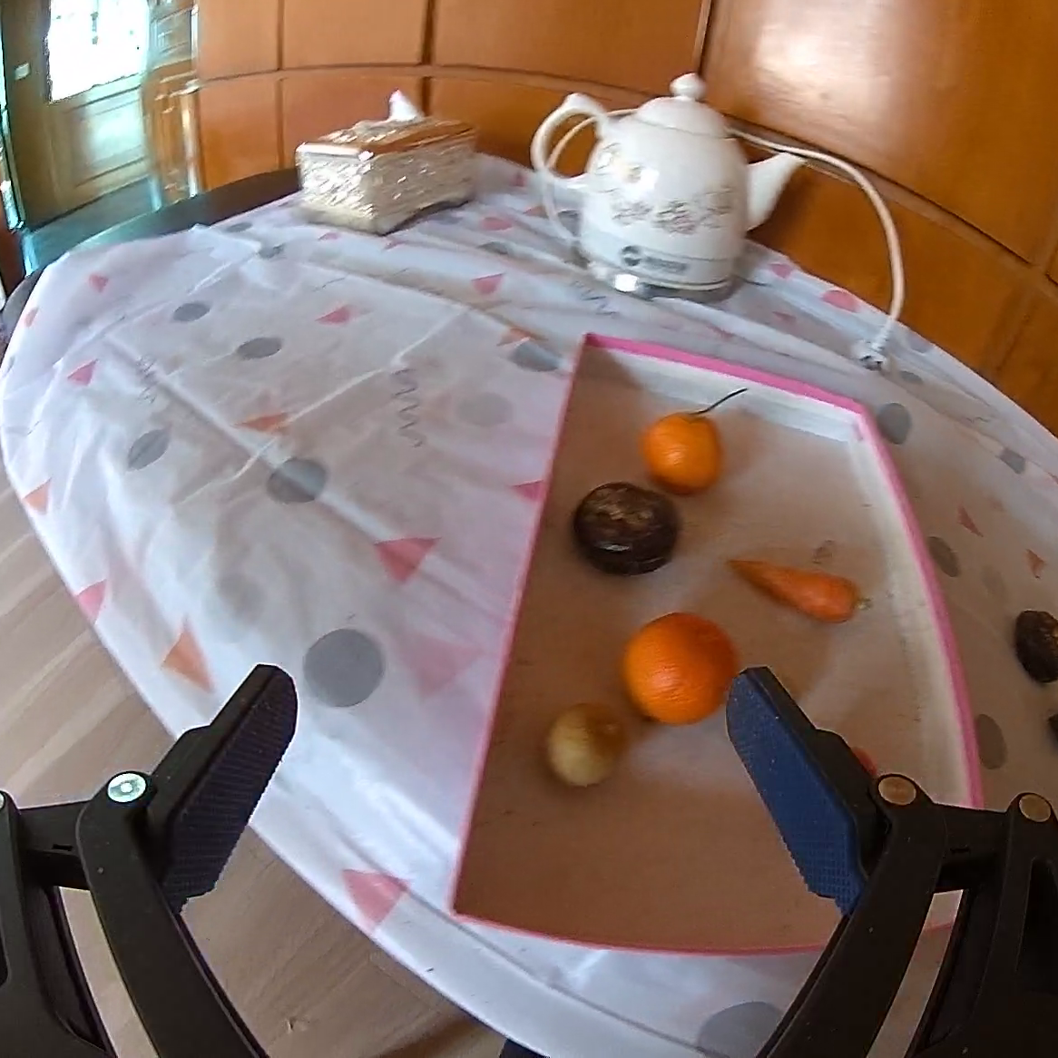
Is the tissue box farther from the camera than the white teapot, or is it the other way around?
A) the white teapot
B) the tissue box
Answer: B) the tissue box
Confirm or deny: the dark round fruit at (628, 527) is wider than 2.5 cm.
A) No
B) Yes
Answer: B) Yes
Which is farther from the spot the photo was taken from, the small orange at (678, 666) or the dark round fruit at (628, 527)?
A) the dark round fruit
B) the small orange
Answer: A) the dark round fruit
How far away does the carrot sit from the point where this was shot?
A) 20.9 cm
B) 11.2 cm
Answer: A) 20.9 cm
